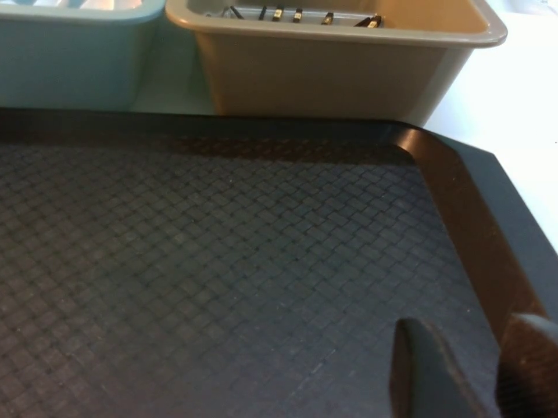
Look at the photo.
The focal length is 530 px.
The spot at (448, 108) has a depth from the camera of 45.0 cm.
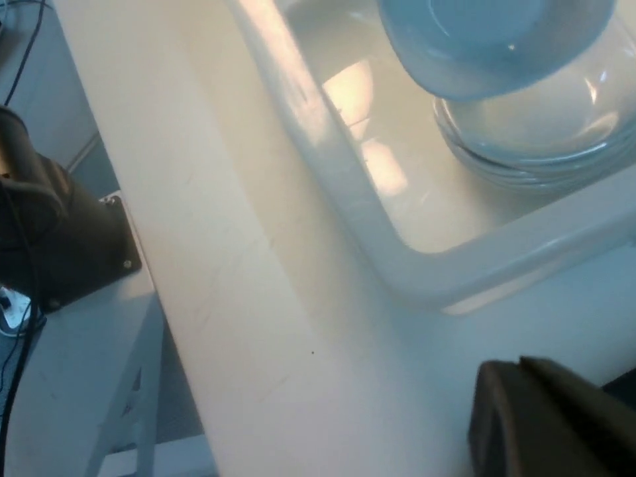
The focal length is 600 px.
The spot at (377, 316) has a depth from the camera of 42.9 cm.
